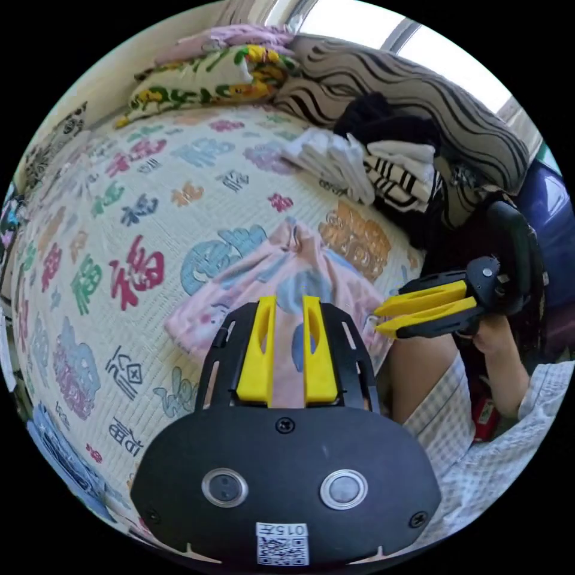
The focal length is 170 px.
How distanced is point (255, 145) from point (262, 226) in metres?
0.326

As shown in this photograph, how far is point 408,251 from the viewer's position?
0.411 metres

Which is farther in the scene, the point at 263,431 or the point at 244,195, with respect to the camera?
the point at 244,195

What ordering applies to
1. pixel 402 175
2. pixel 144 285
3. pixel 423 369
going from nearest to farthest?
pixel 144 285, pixel 423 369, pixel 402 175

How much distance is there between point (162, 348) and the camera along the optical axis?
19.9 centimetres

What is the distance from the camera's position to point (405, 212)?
36.2 cm

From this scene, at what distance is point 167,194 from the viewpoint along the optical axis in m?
0.263

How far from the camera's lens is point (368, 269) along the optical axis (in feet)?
1.107

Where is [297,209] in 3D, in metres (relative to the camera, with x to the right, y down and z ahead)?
(0.014, -0.176, 0.332)

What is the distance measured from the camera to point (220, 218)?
0.914ft

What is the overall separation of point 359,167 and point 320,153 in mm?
99

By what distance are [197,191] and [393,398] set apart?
24.73 inches

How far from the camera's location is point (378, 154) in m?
0.302

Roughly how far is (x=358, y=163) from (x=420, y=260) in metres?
0.338

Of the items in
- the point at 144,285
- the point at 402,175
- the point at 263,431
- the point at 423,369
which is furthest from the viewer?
the point at 402,175

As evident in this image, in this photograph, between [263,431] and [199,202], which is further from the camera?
[199,202]

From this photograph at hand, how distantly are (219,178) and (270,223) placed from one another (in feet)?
0.566

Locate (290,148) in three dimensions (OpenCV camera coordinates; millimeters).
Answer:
(-3, -383, 353)

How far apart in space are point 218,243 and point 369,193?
1.282 feet

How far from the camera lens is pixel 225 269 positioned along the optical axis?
0.823ft

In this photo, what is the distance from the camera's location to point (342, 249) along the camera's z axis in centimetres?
33.2

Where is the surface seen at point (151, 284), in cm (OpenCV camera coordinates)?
(-22.5, -1.3, 21.7)

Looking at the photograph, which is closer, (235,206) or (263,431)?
(263,431)
